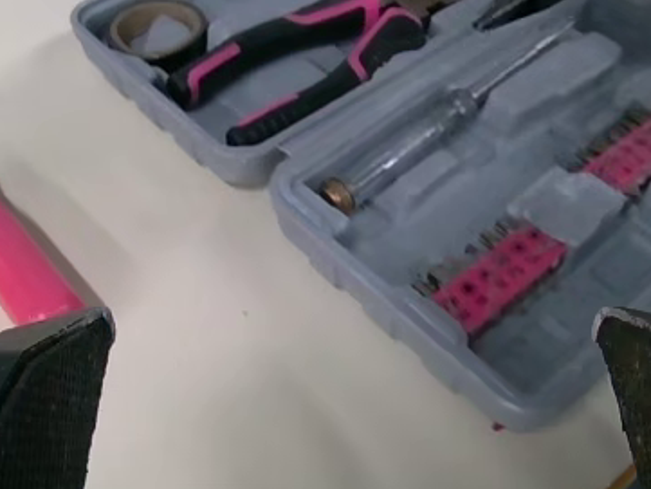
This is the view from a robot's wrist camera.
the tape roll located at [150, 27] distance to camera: 30.9 cm
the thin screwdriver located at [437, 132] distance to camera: 26.7 cm
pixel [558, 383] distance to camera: 19.7 cm
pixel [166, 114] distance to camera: 26.7 cm
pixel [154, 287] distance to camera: 23.5 cm
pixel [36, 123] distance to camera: 28.3 cm
